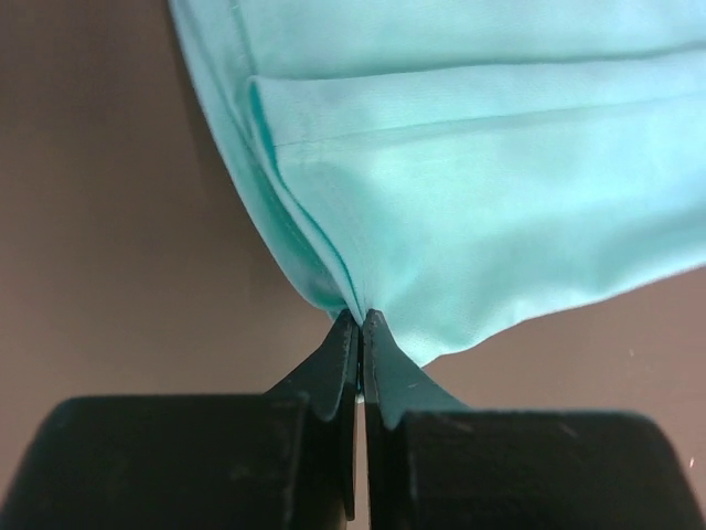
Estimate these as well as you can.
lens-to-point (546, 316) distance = 22.3 centimeters
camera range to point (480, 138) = 16.7 centimeters
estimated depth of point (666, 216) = 20.4 centimeters
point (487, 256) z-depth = 19.1 centimeters
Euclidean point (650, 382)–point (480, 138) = 20.9 centimeters
